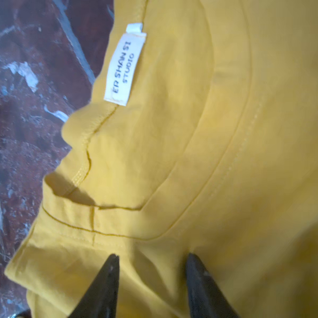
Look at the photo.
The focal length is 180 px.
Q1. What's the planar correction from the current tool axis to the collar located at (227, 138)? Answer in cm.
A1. Just 3.8cm to the right and 5.7cm up.

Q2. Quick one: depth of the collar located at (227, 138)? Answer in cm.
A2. I'd say 8.6cm.

